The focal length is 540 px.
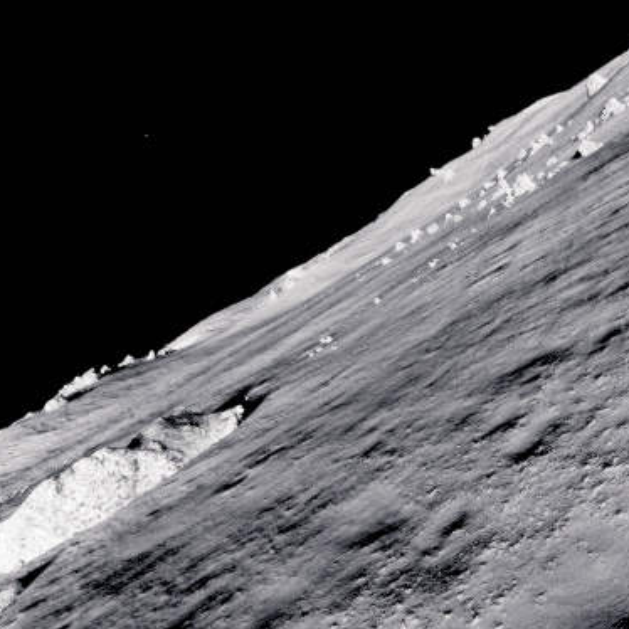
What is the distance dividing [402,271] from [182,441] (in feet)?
77.7

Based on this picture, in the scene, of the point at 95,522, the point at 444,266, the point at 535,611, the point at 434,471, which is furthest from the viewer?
the point at 444,266

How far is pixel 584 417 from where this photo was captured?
6.50 metres

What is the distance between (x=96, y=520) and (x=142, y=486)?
1.70 metres

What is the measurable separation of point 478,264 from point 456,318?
7.54 meters

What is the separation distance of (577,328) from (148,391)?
73577 millimetres

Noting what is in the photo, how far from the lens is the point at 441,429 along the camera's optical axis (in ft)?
29.6

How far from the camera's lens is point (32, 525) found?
20376 mm

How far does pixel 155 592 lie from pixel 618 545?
345 inches

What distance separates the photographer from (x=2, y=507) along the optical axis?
47.3 m

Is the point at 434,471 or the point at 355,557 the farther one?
the point at 434,471

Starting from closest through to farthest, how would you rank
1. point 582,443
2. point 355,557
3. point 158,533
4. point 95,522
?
point 582,443 < point 355,557 < point 158,533 < point 95,522

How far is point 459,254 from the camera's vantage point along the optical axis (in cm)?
2962

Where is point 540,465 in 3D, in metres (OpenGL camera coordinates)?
(2.74, -1.81, -6.22)

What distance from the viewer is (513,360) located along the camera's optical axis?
9701 millimetres

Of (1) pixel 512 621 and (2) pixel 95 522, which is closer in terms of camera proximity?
(1) pixel 512 621

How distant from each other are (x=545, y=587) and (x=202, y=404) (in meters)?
33.5

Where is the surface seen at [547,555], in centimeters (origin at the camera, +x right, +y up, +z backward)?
(218, -225, -484)

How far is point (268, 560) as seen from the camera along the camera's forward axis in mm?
8708

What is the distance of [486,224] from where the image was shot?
36.2 meters

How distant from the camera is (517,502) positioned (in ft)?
19.3

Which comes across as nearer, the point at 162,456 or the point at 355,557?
the point at 355,557

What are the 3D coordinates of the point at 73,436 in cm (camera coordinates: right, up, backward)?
(-2912, -1491, -7169)
